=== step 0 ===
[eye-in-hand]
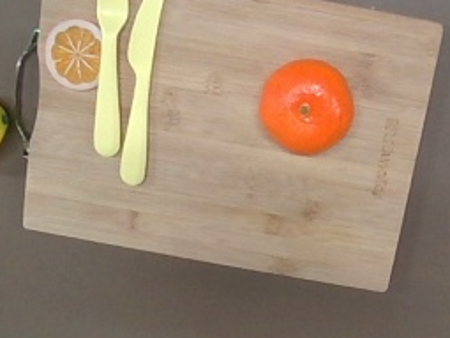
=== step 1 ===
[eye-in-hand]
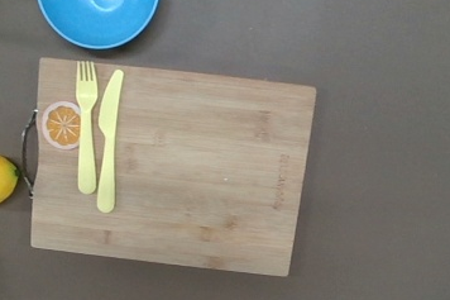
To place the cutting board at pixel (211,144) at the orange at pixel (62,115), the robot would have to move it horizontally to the left in the image.
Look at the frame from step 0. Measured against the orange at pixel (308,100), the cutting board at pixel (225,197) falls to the left in the image.
